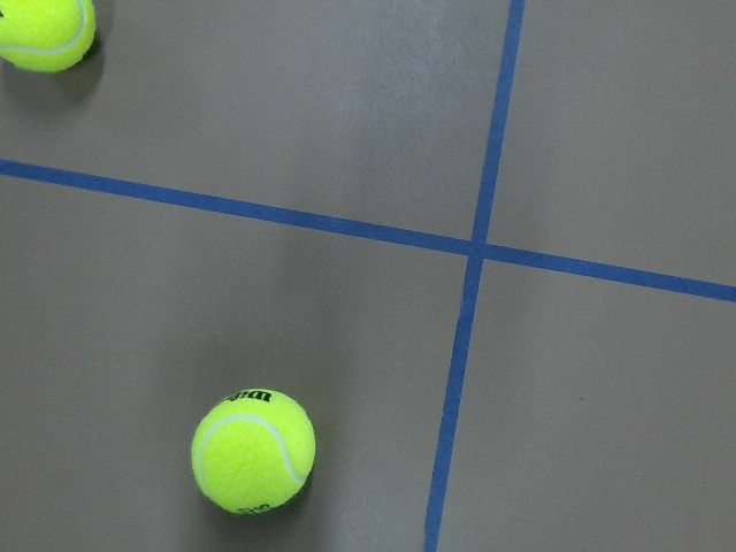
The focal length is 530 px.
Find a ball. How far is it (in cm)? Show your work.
Location: (254, 445)
Endpoints: (253, 389), (253, 513)
Size in pixels = 513 - 389 = 124 px
Physical size ≈ 6.6 cm
Depth = focal length * physical size / size in pixels = 530 * 6.6 / 124 = 28.2 cm
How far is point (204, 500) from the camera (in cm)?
33.9
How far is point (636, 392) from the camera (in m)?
0.345
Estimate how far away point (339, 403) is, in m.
0.344
